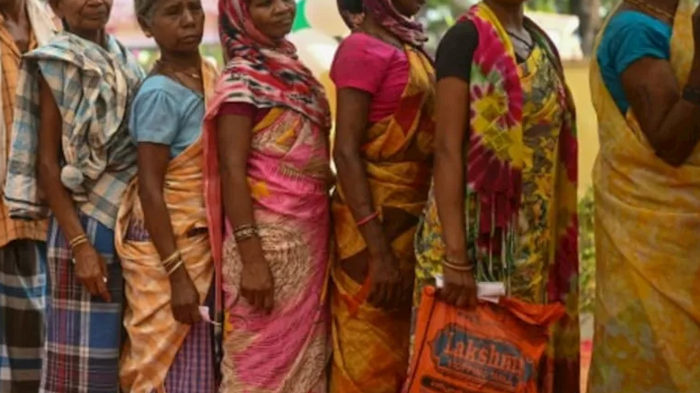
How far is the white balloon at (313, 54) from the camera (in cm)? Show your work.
Edges: (288, 38), (333, 58)
Physical size ≈ 28.0 cm
Size in the image = √((333 - 288)² + (58 - 38)²) = 49 px
Focal length ≈ 1540 px
Depth = focal length × physical size / size in the image = 1540 × 28.0 / 49 = 880.0 cm
